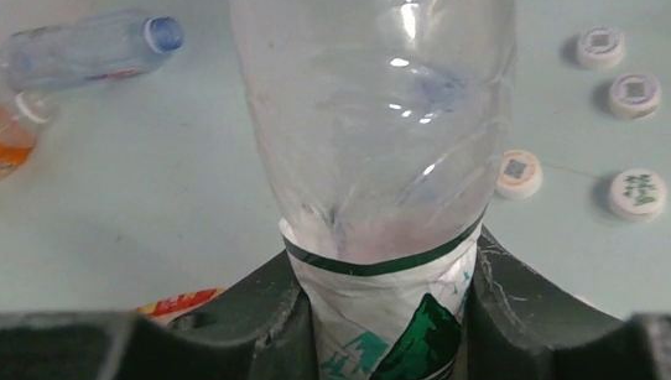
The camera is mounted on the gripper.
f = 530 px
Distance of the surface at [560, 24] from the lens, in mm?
364 mm
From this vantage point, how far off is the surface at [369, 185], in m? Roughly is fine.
0.08 m
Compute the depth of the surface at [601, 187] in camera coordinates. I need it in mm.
300 mm
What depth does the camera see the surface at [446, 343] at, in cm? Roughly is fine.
9 cm
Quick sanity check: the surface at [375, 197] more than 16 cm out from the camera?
no
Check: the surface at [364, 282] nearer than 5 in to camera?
yes
